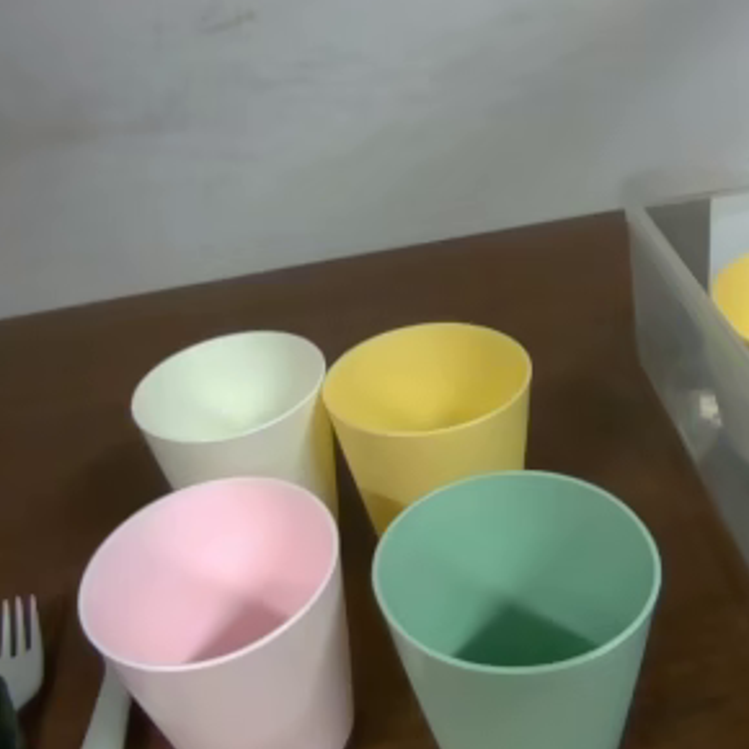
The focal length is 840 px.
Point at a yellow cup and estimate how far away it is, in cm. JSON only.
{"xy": [432, 383], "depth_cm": 34.7}
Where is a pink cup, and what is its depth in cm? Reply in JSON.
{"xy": [213, 621], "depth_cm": 28.7}
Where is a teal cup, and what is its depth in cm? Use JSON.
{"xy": [517, 556], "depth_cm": 26.8}
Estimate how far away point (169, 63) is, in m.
0.528
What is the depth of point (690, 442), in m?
0.375
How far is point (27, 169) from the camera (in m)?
0.550
